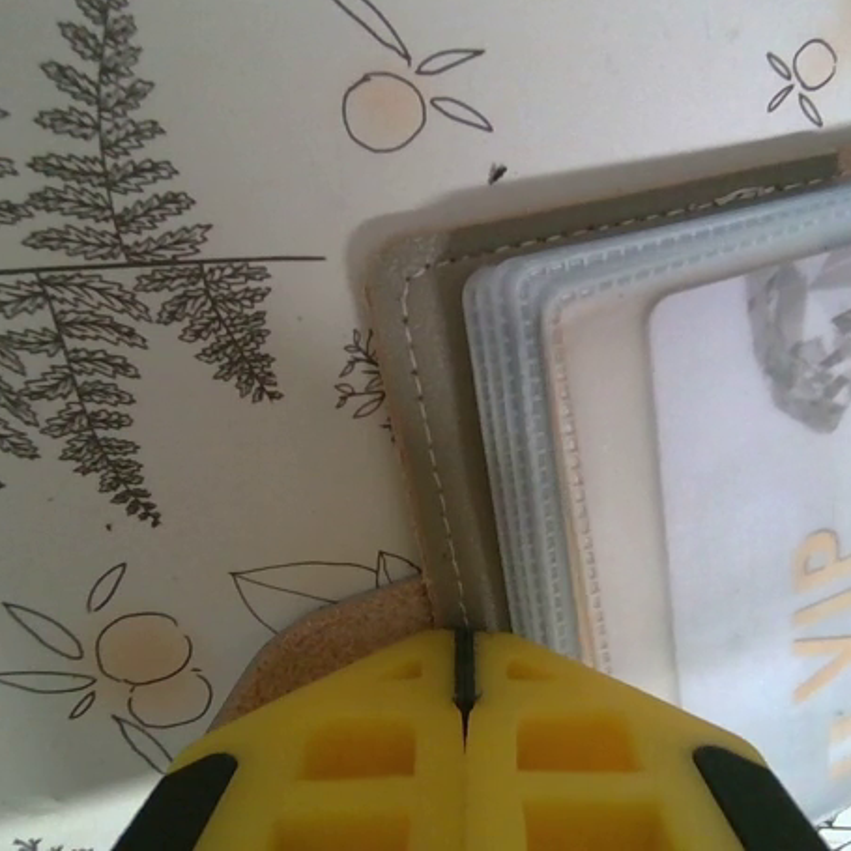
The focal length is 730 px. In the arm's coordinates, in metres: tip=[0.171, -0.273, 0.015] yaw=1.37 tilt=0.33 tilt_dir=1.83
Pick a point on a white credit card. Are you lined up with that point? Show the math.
White credit card: pixel (780, 515)
Spot straight below the gripper: (454, 650)
Gap right in the picture ≈ 0.039 m
Gap up in the picture ≈ 0.020 m
Picture right, in the arm's axes = (cos(yaw), sin(yaw)) = (cos(1.37), sin(1.37)) = (0.199, 0.980)
Picture up, in the arm's axes = (-sin(yaw), cos(yaw)) = (-0.980, 0.199)
Move = gap right · picture right + gap up · picture up = 0.039 · (0.199, 0.980) + 0.020 · (-0.980, 0.199) = (-0.012, 0.042) m
New position = tip + move = (0.171, -0.273) + (-0.012, 0.042) = (0.159, -0.231) m
Length of the move = √((-0.012)² + 0.042²) = 0.044 m
Lined up (within 0.02 m)? 0.044 ≥ 0.02, so no
